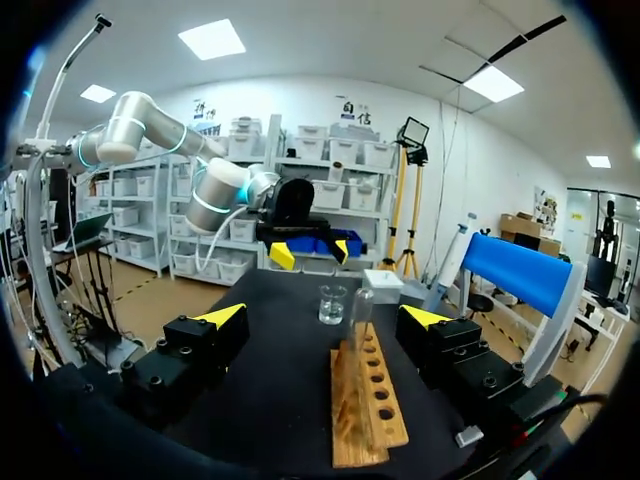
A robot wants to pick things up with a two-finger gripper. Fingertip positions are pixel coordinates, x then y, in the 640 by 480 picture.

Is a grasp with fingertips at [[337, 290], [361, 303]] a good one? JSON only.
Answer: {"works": false, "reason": "misses"}

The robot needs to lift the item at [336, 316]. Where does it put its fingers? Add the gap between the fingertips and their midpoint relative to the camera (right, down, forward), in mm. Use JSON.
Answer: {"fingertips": [[317, 301], [347, 299]], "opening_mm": 76, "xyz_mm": [21, 160, 495]}

